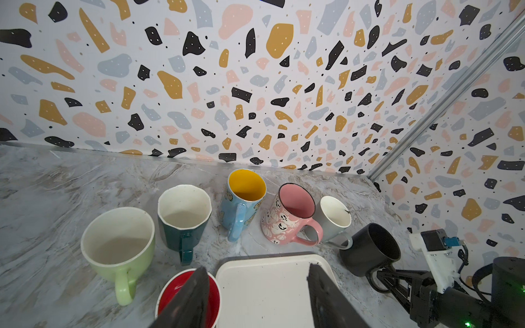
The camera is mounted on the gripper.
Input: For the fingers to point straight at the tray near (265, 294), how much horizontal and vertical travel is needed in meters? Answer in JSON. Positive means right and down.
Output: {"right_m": 0.015, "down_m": 0.271}
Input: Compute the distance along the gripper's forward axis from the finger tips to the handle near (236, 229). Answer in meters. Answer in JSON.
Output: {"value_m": 0.197}
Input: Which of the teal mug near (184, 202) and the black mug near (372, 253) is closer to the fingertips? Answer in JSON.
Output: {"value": "teal mug"}
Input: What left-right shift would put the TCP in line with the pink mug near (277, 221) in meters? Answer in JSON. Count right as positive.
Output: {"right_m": 0.044}
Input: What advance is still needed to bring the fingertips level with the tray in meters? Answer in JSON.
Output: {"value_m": 0.160}
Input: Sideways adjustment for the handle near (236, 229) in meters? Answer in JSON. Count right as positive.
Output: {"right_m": -0.039}
